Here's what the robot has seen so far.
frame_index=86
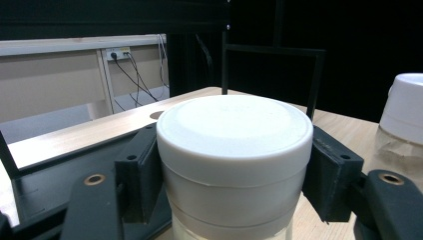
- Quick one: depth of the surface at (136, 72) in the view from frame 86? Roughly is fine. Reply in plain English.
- The range from the camera to the surface at (136, 72) in the view from frame 86 is 1598 millimeters.
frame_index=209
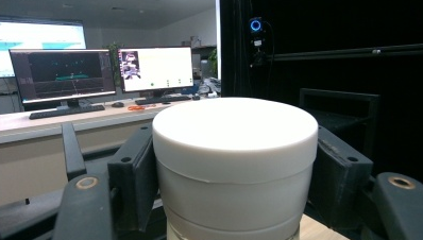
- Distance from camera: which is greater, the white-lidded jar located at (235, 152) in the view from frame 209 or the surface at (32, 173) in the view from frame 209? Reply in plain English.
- As for the white-lidded jar located at (235, 152) in the view from frame 209 and the surface at (32, 173) in the view from frame 209, the farther away is the surface at (32, 173) in the view from frame 209.
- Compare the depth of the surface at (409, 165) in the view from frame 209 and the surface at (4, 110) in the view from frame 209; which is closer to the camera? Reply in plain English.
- The surface at (409, 165) in the view from frame 209 and the surface at (4, 110) in the view from frame 209 differ in depth, and the closer of them is the surface at (409, 165) in the view from frame 209.
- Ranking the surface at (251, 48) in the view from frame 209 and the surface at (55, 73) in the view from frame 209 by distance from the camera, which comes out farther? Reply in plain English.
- Of the surface at (251, 48) in the view from frame 209 and the surface at (55, 73) in the view from frame 209, the one with the larger depth is the surface at (55, 73) in the view from frame 209.
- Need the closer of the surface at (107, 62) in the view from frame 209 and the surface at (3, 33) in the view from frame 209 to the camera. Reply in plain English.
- Comparing the surface at (107, 62) in the view from frame 209 and the surface at (3, 33) in the view from frame 209, the smaller distance from the camera belongs to the surface at (107, 62) in the view from frame 209.
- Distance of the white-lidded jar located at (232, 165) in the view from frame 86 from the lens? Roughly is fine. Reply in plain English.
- The estimated depth of the white-lidded jar located at (232, 165) in the view from frame 86 from the camera is 64 millimeters.
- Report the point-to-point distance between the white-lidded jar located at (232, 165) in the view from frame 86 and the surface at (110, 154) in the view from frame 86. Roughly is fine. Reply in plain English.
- The segment joining the white-lidded jar located at (232, 165) in the view from frame 86 and the surface at (110, 154) in the view from frame 86 has a length of 232 millimeters.
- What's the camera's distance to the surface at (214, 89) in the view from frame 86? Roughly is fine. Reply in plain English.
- The z-distance from the camera to the surface at (214, 89) in the view from frame 86 is 568 millimeters.
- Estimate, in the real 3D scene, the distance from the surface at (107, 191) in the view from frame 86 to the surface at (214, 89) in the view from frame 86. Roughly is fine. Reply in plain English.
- The Euclidean distance from the surface at (107, 191) in the view from frame 86 to the surface at (214, 89) in the view from frame 86 measures 514 millimeters.
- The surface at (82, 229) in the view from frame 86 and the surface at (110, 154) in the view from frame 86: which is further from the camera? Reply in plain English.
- Ranking the surface at (82, 229) in the view from frame 86 and the surface at (110, 154) in the view from frame 86 by depth, the farther comes out as the surface at (110, 154) in the view from frame 86.
